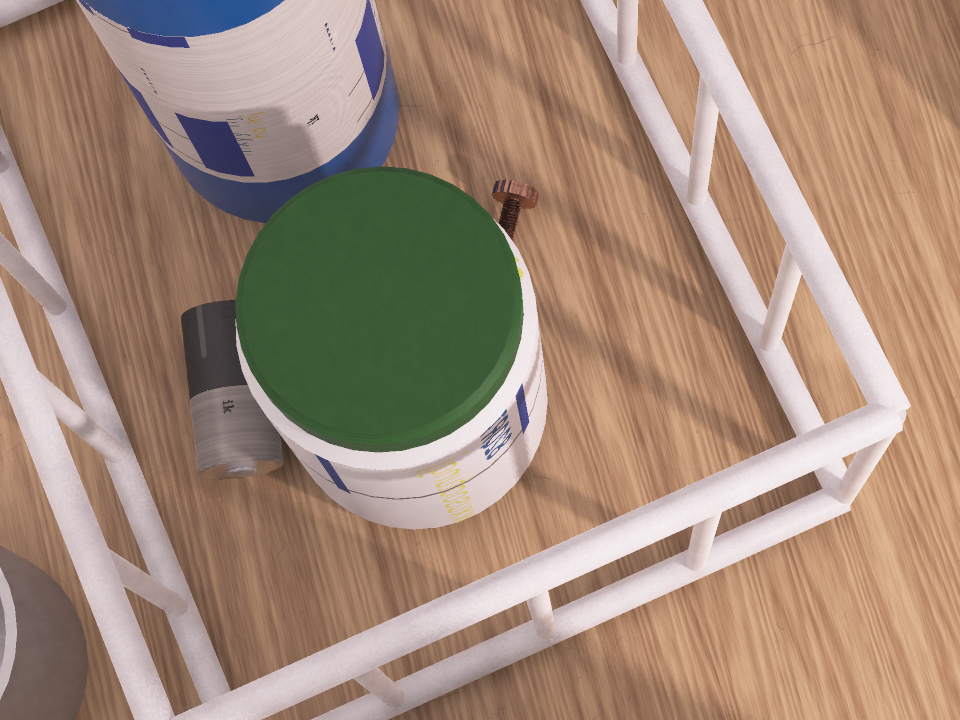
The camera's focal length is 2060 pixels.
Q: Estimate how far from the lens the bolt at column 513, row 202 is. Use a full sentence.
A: Measured from the camera, the bolt at column 513, row 202 is 643 millimeters away.
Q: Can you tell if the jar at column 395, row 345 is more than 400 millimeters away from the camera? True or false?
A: True
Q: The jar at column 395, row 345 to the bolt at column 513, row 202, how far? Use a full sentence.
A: Taking depth into account, the jar at column 395, row 345 and the bolt at column 513, row 202 are 135 millimeters apart.
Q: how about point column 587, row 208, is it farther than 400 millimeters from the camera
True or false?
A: True
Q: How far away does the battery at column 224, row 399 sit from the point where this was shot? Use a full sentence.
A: The battery at column 224, row 399 is at a depth of 616 millimeters.
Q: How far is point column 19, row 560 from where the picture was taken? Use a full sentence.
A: The image puts point column 19, row 560 at a depth of 598 millimeters.
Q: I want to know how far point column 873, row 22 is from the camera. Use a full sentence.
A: Relative to the camera, point column 873, row 22 sits at a depth of 660 millimeters.
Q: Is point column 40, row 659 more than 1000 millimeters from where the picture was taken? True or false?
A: False
